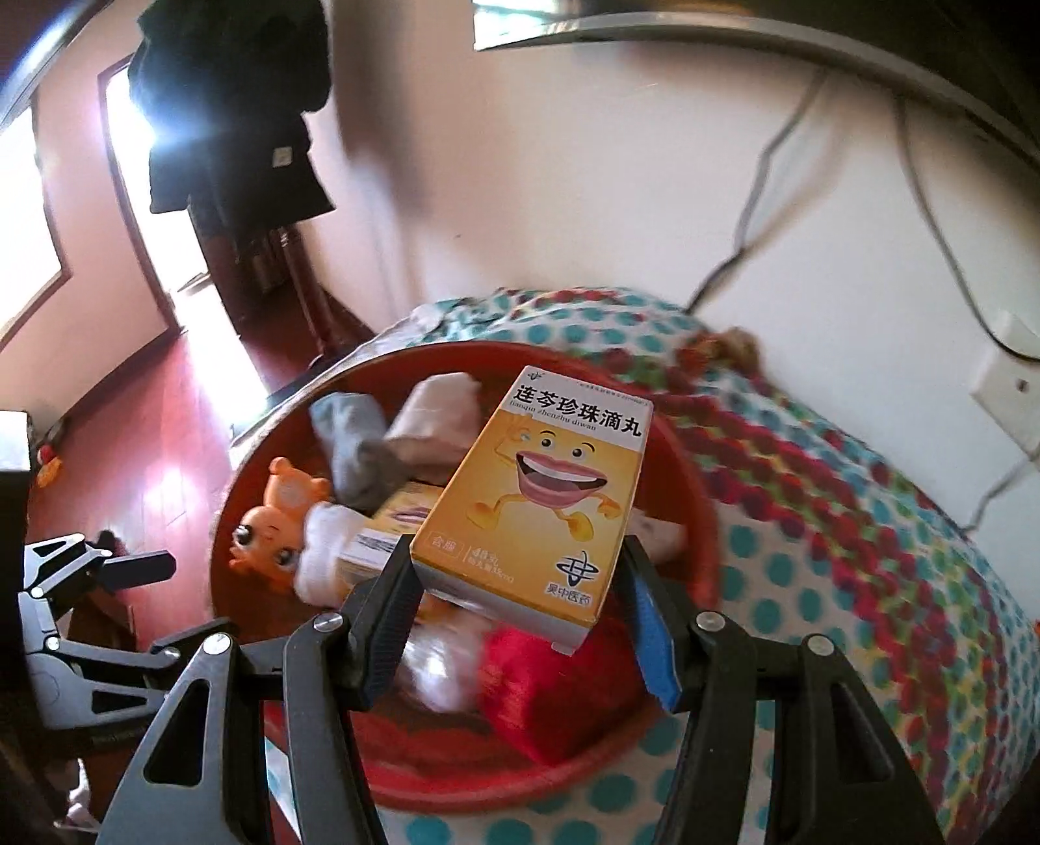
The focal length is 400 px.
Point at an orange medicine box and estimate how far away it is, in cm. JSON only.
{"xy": [521, 538], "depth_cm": 9.7}
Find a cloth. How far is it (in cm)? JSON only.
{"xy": [435, 429], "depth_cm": 24.5}
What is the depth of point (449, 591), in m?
0.097
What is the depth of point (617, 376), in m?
0.342
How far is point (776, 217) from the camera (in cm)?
25.1
